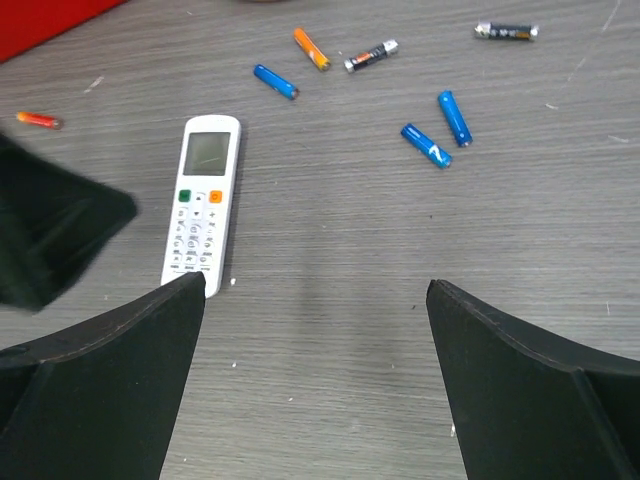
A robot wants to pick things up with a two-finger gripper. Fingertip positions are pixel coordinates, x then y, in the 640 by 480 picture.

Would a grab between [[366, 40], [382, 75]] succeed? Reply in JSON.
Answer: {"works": true}

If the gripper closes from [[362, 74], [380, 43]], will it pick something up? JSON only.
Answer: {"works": false, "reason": "slips"}

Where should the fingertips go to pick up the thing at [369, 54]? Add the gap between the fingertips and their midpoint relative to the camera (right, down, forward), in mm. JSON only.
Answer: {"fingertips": [[364, 44], [378, 74]], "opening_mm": 30, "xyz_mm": [40, -143, 308]}

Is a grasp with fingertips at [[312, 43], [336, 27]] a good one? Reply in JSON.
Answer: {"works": false, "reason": "finger_hits_object"}

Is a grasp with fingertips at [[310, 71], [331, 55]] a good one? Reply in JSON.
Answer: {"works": true}

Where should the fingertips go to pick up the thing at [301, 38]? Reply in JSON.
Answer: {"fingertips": [[296, 63], [326, 40]]}

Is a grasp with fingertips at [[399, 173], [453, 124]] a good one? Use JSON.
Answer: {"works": false, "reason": "blocked"}

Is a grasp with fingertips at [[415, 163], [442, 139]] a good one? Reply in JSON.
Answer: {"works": true}

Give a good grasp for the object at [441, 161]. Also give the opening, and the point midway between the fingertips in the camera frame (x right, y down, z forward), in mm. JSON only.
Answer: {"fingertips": [[412, 163], [437, 132]], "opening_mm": 29, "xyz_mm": [76, -67, 287]}

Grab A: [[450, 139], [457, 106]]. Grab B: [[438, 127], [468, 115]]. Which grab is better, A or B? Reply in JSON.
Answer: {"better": "B", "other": "too_narrow"}

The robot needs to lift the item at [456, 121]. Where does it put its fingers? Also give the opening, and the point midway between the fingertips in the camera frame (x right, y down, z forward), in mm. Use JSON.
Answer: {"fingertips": [[433, 130], [475, 113]], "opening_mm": 32, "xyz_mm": [97, -86, 285]}

